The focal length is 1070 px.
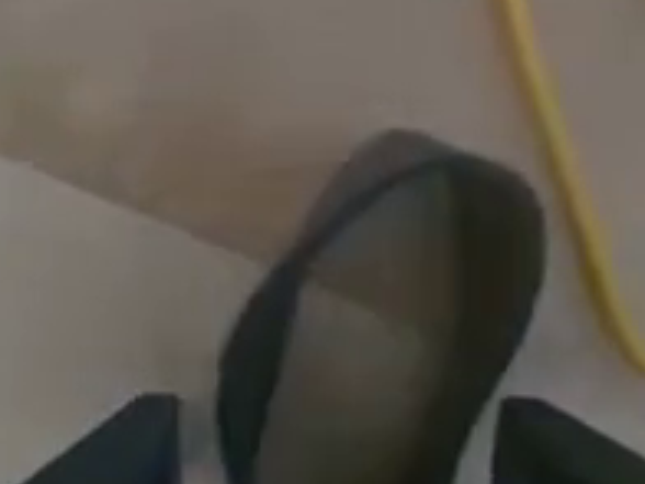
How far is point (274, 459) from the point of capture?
0.361ft

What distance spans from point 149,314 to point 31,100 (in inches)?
0.95

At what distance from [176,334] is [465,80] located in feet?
0.127

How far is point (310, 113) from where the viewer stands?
0.353ft

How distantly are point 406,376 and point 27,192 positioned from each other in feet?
0.140

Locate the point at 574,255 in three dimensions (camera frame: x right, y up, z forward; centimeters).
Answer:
(2.6, -0.1, 11.3)

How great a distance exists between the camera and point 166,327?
0.352 ft

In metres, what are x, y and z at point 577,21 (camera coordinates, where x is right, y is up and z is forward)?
(0.025, 0.022, 0.111)

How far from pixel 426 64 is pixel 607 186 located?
0.023m

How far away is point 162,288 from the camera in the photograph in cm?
10.7

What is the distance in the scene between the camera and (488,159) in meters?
0.110

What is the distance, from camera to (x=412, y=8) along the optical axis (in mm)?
108

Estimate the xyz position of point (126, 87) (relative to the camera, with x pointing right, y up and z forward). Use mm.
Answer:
(-19, 15, 105)

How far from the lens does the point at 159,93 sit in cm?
10.5

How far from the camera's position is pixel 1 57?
0.103m

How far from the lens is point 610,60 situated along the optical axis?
11.2 centimetres
